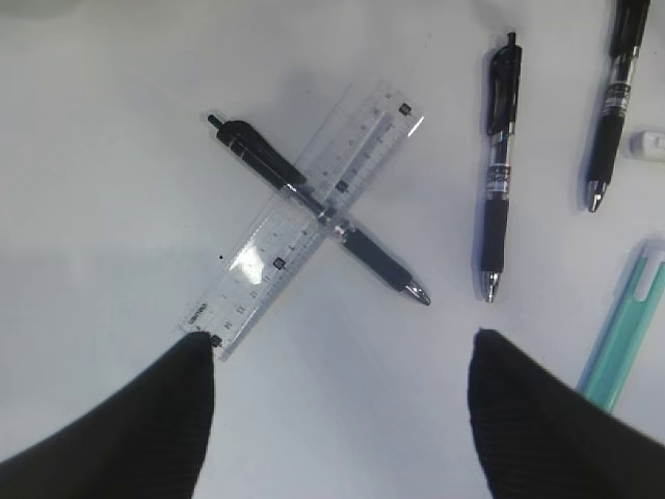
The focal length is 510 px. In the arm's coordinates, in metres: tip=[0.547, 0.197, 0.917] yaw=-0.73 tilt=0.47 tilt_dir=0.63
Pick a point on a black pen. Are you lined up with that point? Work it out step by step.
Black pen: at (506, 61)
Where the gripper would land: (309, 320)
Error right in the image: about 0.105 m
Error up in the image: about 0.138 m
Image right, in the arm's axes = (cos(yaw), sin(yaw)) = (cos(-0.73), sin(-0.73)) = (0.745, -0.667)
Image up, in the arm's axes = (-sin(yaw), cos(yaw)) = (0.667, 0.745)
Move = error right * image right + error up * image up = 0.105 * (0.745, -0.667) + 0.138 * (0.667, 0.745) = (0.170, 0.033) m
Target = tip + move = (0.547, 0.197) + (0.170, 0.033) = (0.717, 0.230) m
Distance to move = sqrt(0.170^2 + 0.033^2) = 0.173 m
Lined up (within 0.02 m)? 0.173 >= 0.02, so no
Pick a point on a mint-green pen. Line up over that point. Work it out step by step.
Mint-green pen: at (601, 387)
Where the gripper would land: (309, 320)
Error right in the image: about 0.151 m
Error up in the image: about -0.034 m
Image right, in the arm's axes = (cos(yaw), sin(yaw)) = (cos(-0.73), sin(-0.73)) = (0.745, -0.667)
Image up, in the arm's axes = (-sin(yaw), cos(yaw)) = (0.667, 0.745)
Move = error right * image right + error up * image up = 0.151 * (0.745, -0.667) + (-0.034) * (0.667, 0.745) = (0.090, -0.126) m
Target = tip + move = (0.547, 0.197) + (0.090, -0.126) = (0.637, 0.071) m
Distance to move = sqrt(0.090^2 + (-0.126)^2) = 0.155 m
Lined up already (within 0.02 m)? 0.155 >= 0.02, so no
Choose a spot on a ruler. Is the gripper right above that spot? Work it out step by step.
Ruler: at (361, 132)
Where the gripper would land: (309, 320)
Error right in the image: about 0.025 m
Error up in the image: about 0.096 m
Image right, in the arm's axes = (cos(yaw), sin(yaw)) = (cos(-0.73), sin(-0.73)) = (0.745, -0.667)
Image up, in the arm's axes = (-sin(yaw), cos(yaw)) = (0.667, 0.745)
Move = error right * image right + error up * image up = 0.025 * (0.745, -0.667) + 0.096 * (0.667, 0.745) = (0.083, 0.055) m
Target = tip + move = (0.547, 0.197) + (0.083, 0.055) = (0.630, 0.252) m
Distance to move = sqrt(0.083^2 + 0.055^2) = 0.100 m
Lined up (within 0.02 m)? 0.100 >= 0.02, so no
